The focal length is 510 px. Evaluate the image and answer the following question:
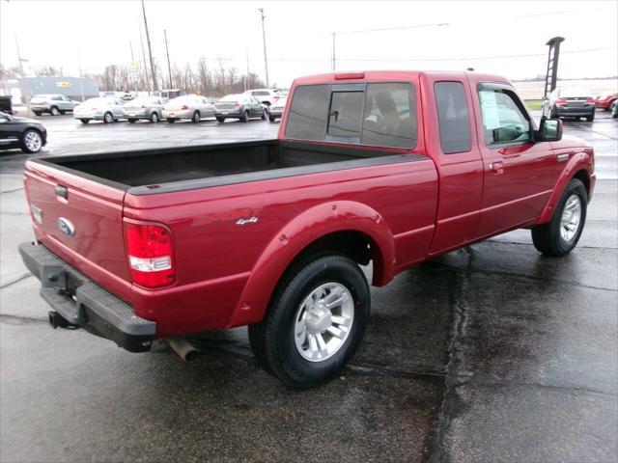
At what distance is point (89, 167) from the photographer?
3.94 m

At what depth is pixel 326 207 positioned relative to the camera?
300 cm

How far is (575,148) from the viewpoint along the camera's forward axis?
5.33 meters

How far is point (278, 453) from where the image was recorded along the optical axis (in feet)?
8.69

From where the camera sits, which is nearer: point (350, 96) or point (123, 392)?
point (123, 392)

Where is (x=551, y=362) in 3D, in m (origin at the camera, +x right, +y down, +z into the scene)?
(1.67, 0.90, 3.52)

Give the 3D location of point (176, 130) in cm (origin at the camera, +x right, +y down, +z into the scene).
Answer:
(-641, -487, 2462)

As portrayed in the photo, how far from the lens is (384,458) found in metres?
2.60

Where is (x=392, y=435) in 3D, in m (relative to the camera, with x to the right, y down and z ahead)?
(0.45, 1.11, 2.77)

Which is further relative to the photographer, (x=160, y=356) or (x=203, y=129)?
(x=203, y=129)

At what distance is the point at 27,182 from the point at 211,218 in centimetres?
187

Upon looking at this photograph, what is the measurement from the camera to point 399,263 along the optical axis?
3.73 meters

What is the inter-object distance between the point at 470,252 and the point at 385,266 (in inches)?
109

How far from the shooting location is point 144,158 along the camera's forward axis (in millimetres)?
4301

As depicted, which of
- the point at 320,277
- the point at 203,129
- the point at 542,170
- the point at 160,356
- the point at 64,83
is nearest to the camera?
the point at 320,277

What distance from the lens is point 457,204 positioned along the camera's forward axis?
3951mm

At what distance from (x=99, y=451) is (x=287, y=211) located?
1.59m

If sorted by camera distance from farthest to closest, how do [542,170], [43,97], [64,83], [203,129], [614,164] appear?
[64,83], [43,97], [203,129], [614,164], [542,170]

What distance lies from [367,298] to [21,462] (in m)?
2.16

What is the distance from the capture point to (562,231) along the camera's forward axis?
18.6 feet

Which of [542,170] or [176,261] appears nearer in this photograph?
[176,261]

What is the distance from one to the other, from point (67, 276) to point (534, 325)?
11.3 feet

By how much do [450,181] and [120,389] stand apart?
270 cm
